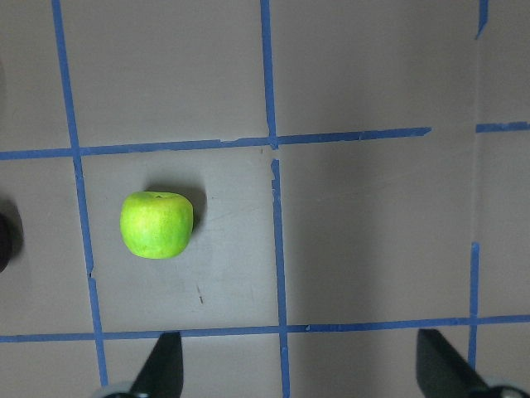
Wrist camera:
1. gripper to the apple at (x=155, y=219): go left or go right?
left
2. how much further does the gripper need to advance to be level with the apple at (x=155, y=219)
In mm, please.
~240 millimeters
